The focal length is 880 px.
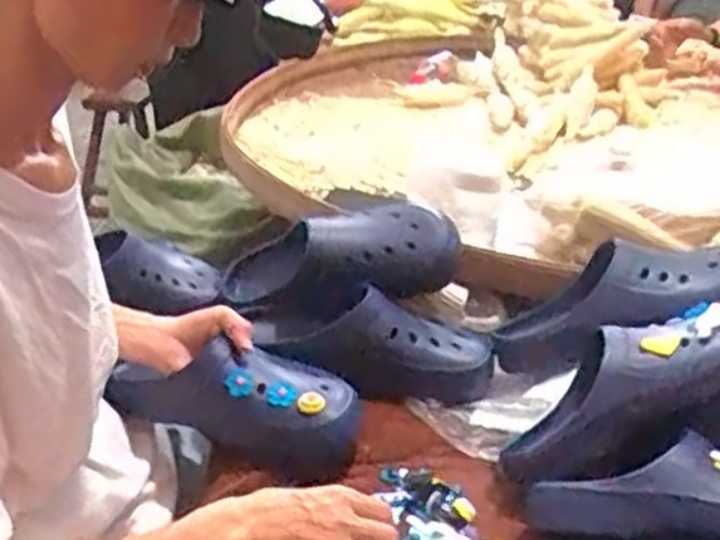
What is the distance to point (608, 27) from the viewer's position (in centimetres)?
178.1

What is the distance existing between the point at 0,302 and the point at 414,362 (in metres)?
0.46

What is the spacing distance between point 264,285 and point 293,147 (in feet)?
1.96

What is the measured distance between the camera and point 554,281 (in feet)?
3.22

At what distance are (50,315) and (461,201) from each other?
658mm

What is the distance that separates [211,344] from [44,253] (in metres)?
0.22

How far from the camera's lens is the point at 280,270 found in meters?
1.06

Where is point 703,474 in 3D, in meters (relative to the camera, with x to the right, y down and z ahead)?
(0.269, 0.160, 0.698)

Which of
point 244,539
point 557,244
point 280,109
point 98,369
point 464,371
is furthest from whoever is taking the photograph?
point 280,109

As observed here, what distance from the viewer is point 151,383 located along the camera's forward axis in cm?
88.4

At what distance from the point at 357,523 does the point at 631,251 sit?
432mm

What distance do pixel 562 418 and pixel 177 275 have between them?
0.52 metres

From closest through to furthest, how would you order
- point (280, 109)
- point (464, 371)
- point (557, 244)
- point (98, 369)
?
point (98, 369), point (464, 371), point (557, 244), point (280, 109)

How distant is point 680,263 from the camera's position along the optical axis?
0.94 meters

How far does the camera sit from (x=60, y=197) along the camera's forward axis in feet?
2.29

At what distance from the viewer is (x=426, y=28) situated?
2.38m

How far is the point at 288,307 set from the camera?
104.5 cm

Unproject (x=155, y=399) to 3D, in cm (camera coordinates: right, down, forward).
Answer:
(-20.9, 13.2, 89.5)

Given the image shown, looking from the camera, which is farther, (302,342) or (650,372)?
(302,342)

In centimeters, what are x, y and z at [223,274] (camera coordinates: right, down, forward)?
(-17.6, 0.6, 112.6)

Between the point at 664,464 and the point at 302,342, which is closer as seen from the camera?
the point at 664,464

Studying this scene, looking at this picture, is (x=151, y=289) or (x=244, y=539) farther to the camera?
(x=151, y=289)

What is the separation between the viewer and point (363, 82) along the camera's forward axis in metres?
2.08
